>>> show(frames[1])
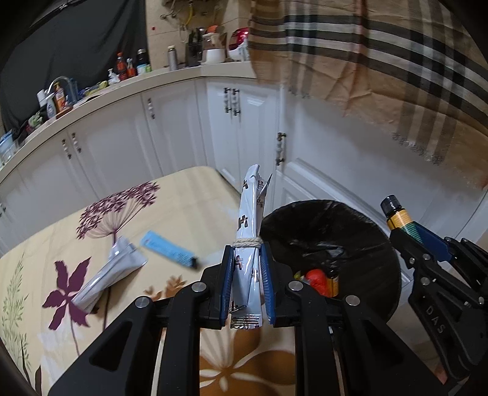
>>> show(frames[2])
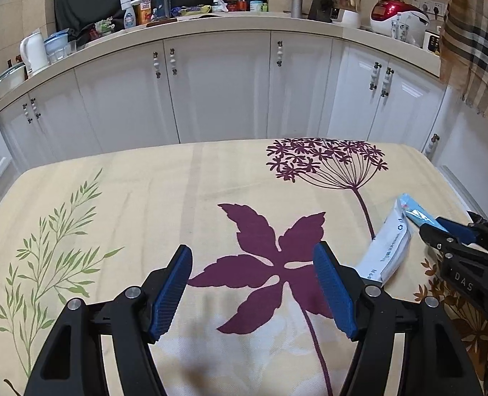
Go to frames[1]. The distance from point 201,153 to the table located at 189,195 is 93.8 cm.
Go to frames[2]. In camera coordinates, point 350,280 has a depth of 8.2 cm.
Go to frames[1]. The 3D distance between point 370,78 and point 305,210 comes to 28.5 cm.
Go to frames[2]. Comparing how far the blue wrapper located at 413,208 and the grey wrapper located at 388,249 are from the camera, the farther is the blue wrapper.
